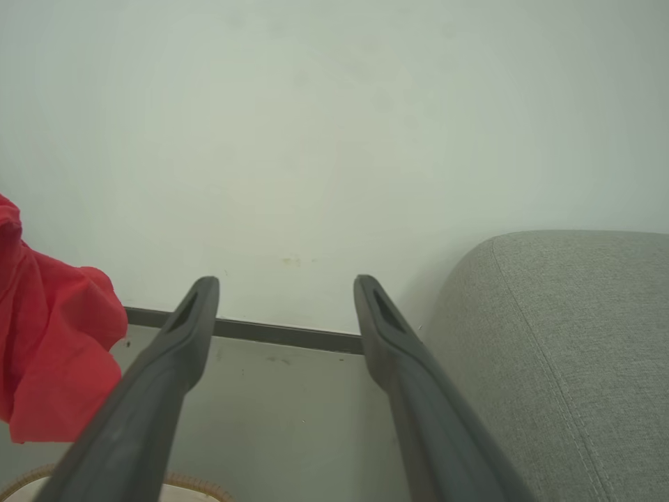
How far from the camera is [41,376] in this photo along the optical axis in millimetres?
172

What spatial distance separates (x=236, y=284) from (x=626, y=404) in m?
0.571

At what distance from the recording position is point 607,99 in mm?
428

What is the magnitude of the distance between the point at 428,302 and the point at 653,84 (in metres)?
0.390

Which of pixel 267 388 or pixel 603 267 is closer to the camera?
pixel 603 267

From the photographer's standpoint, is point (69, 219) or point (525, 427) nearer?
point (525, 427)

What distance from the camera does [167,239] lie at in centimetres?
62.5

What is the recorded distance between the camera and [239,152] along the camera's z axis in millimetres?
524

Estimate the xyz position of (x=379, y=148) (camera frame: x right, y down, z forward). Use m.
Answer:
(0.064, -0.140, 0.494)

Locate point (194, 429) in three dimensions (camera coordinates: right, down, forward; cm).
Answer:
(-23.5, 30.6, 55.1)

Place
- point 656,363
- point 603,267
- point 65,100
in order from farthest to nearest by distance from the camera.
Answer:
point 65,100 → point 603,267 → point 656,363

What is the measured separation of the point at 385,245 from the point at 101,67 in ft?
1.647

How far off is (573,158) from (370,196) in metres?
0.257

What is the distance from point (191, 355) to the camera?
0.288 feet

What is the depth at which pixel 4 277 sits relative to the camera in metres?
0.164

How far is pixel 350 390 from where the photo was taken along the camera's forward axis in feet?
2.055

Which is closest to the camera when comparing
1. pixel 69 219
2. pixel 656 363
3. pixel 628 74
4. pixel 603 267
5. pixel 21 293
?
pixel 21 293

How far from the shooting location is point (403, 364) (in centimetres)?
8.0

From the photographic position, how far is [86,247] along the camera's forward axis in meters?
0.661

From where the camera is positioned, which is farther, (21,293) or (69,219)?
(69,219)

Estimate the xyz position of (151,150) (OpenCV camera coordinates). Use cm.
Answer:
(-28.9, -16.2, 54.2)

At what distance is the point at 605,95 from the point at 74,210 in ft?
2.732

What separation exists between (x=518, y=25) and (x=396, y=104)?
14.7 centimetres
